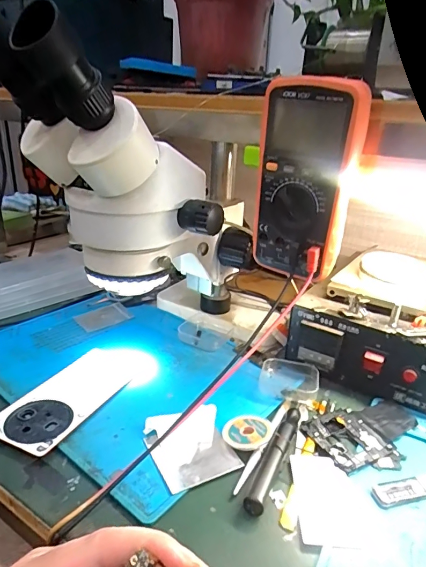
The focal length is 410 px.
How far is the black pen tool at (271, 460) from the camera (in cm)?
36.2
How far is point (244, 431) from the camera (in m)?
0.379
